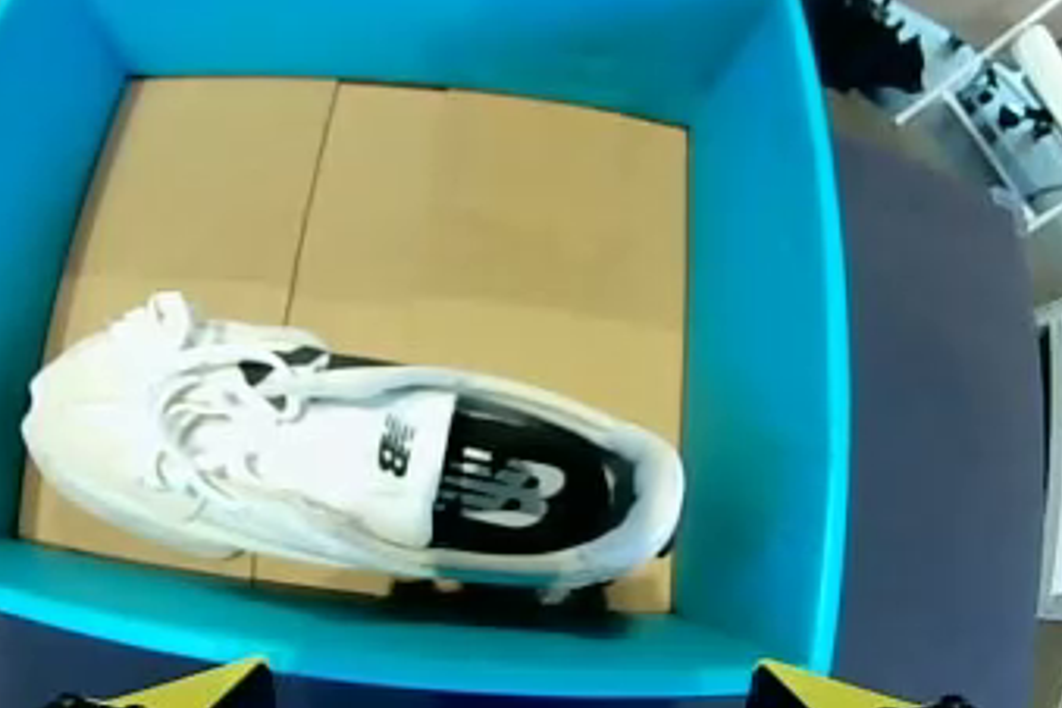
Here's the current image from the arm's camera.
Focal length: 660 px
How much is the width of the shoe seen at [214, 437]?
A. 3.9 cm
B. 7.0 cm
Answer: B
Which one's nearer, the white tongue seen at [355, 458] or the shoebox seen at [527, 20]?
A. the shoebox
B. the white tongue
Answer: B
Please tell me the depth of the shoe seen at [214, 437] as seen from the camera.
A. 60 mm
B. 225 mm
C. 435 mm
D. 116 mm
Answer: B
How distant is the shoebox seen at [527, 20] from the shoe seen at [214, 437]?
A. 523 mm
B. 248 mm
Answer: B
